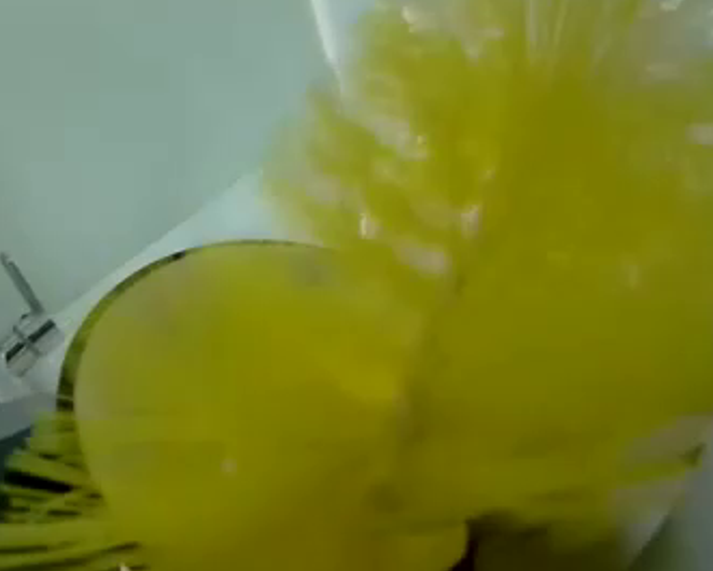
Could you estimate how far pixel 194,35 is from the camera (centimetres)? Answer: 49.4 centimetres.
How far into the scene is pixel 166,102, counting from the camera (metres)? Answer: 0.475 metres.
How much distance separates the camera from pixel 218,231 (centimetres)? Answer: 47.4 centimetres.
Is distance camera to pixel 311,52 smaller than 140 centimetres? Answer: Yes.
